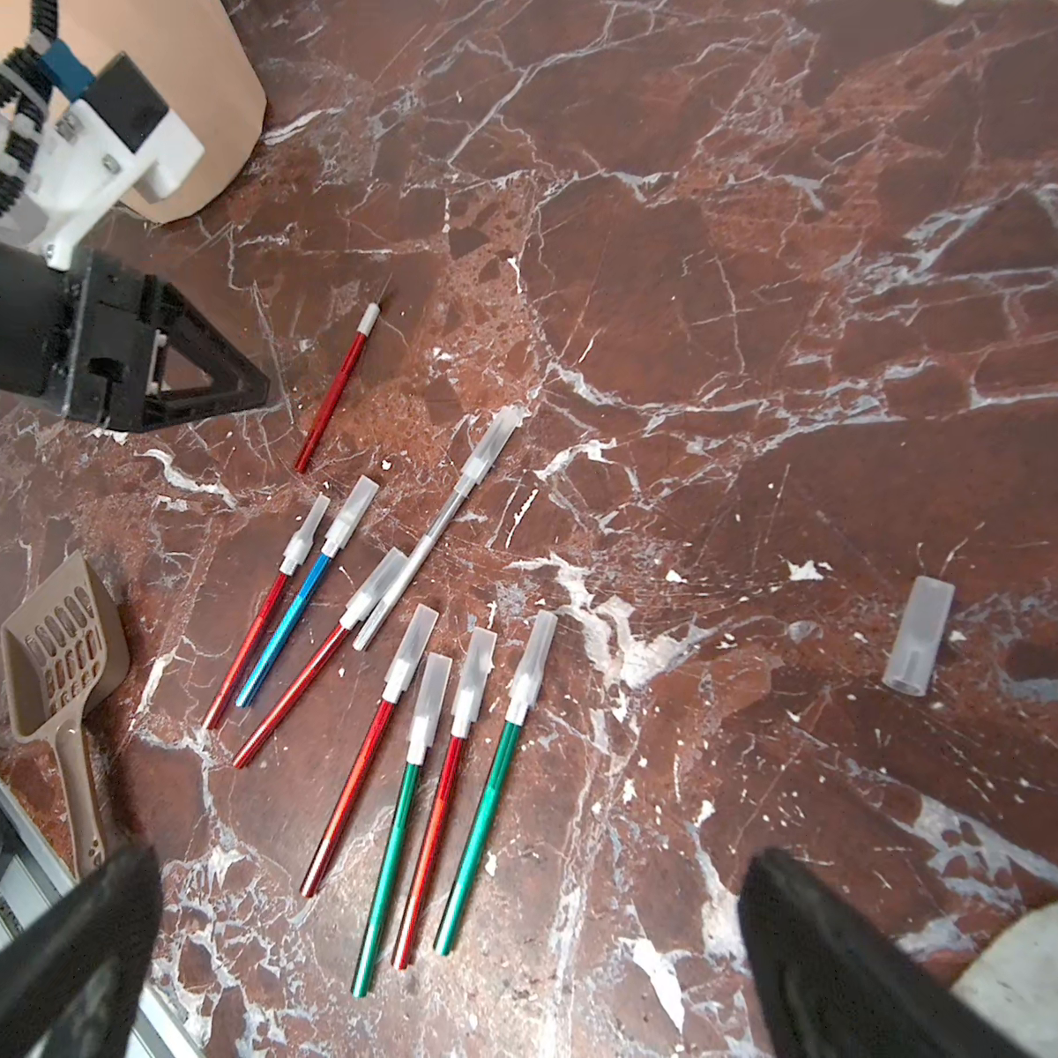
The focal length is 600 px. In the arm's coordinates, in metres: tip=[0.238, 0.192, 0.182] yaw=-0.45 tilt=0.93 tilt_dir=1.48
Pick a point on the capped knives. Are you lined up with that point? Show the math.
Capped knives: pixel (488, 810)
Spot straight below the gripper: (631, 825)
Error right in the picture ≈ -0.059 m
Error up in the picture ≈ 0.004 m
Picture right, in the arm's axes = (cos(yaw), sin(yaw)) = (cos(-0.45), sin(-0.45)) = (0.900, -0.435)
Picture up, in the arm's axes = (-sin(yaw), cos(yaw)) = (0.435, 0.900)
Move = error right × picture right + error up × picture up = -0.059 × (0.900, -0.435) + 0.004 × (0.435, 0.900) = (-0.051, 0.029) m
New position = tip + move = (0.238, 0.192) + (-0.051, 0.029) = (0.187, 0.221) m
Distance to move = √((-0.051)² + 0.029²) = 0.059 m
Lined up (within 0.02 m)? 0.059 ≥ 0.02, so no
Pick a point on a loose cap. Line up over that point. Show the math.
Loose cap: pixel (918, 645)
Spot straight below the gripper: (631, 825)
Error right in the picture ≈ 0.109 m
Error up in the picture ≈ 0.058 m
Picture right, in the arm's axes = (cos(yaw), sin(yaw)) = (cos(-0.45), sin(-0.45)) = (0.900, -0.435)
Picture up, in the arm's axes = (-sin(yaw), cos(yaw)) = (0.435, 0.900)
Move = error right × picture right + error up × picture up = 0.109 × (0.900, -0.435) + 0.058 × (0.435, 0.900) = (0.123, 0.005) m
New position = tip + move = (0.238, 0.192) + (0.123, 0.005) = (0.361, 0.197) m
Distance to move = √(0.123² + 0.005²) = 0.123 m
Lined up before moving (within 0.02 m)? 0.123 ≥ 0.02, so no
